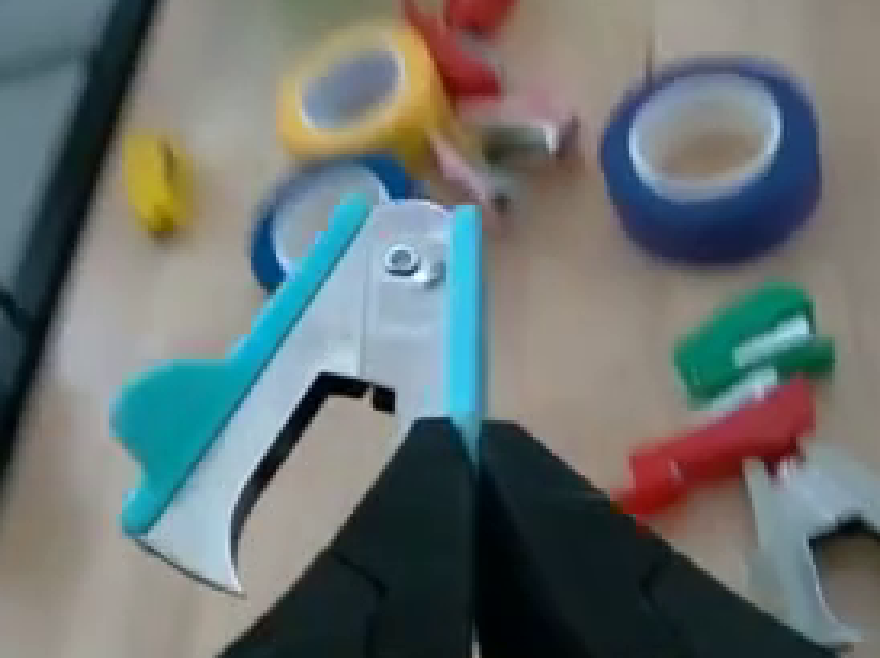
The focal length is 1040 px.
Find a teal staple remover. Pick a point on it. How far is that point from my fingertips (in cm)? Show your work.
Where the fingertips would meet: at (475, 468), depth: about 10.9 cm
Teal staple remover: at (367, 325), depth: about 12.5 cm
Ahead = object depth - fingertip depth = 12.5 - 10.9 = 1.6 cm
Right of the fingertips: about -1.1 cm
Down from the fingertips: about -1.4 cm
Total distance = sqrt(ahead^2 + right^2 + down^2) = sqrt(1.6^2 + (-1.1)^2 + (-1.4)^2) = 2.4 cm
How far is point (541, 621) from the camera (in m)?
0.073
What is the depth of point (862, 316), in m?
0.275
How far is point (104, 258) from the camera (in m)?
0.411
